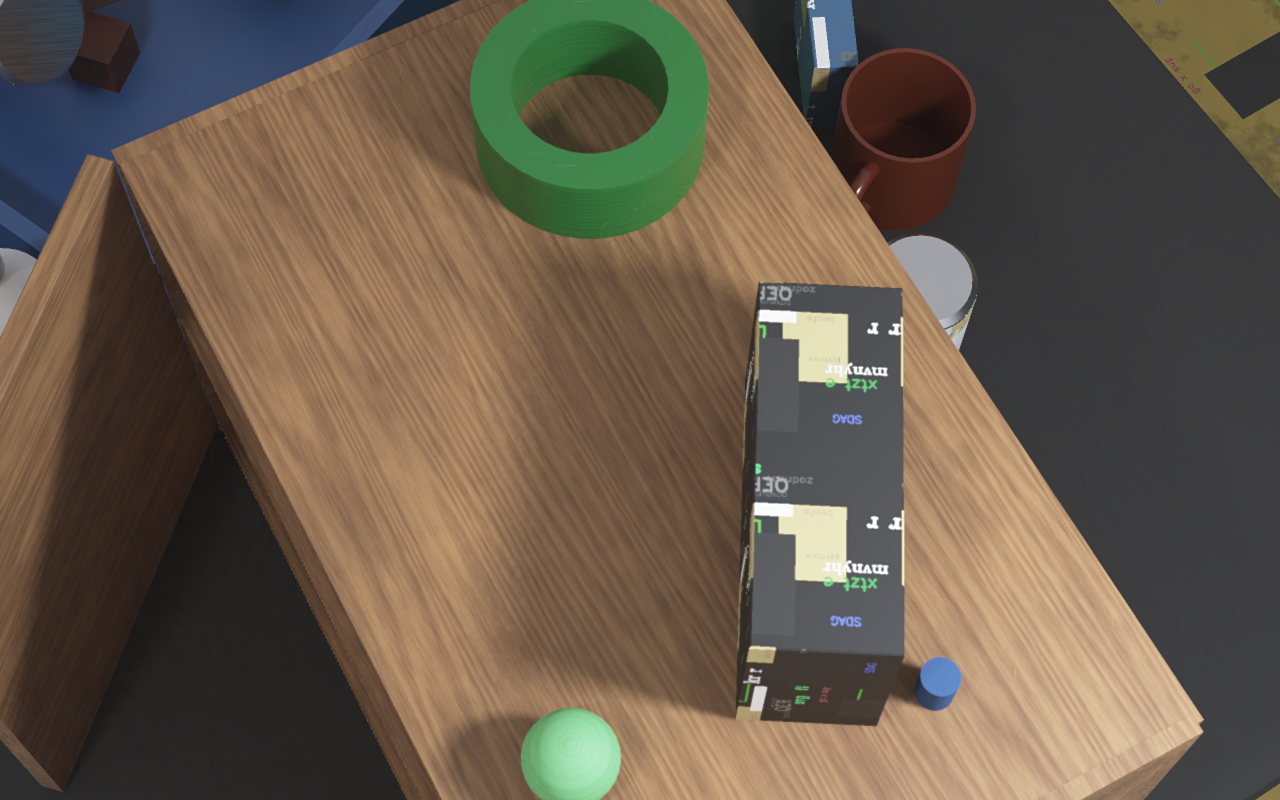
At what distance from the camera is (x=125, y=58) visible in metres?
1.476

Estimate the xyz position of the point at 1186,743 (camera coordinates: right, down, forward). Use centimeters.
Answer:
(24.4, 15.3, 97.6)

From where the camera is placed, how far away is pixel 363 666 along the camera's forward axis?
3.754ft

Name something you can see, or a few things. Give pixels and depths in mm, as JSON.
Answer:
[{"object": "box", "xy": [824, 56], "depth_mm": 1420}, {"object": "cube", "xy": [105, 53], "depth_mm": 1455}]

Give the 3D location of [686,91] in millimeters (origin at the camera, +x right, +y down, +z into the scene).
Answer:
(22, -148, 1053)

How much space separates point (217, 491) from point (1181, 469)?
606 mm

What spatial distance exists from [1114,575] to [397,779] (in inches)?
17.91

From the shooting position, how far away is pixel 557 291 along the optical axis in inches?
41.74

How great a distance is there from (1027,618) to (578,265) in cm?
27.4

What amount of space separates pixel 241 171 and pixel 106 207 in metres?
0.072

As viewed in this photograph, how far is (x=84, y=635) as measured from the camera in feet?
4.072

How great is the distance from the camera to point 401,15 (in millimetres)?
1442

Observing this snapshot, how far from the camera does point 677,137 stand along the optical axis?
104.2cm

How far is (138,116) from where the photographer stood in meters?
1.476

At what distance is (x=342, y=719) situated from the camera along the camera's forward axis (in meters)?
1.305

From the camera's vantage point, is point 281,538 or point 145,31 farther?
point 145,31

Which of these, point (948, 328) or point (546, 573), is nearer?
point (546, 573)

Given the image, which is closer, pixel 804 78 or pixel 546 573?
pixel 546 573
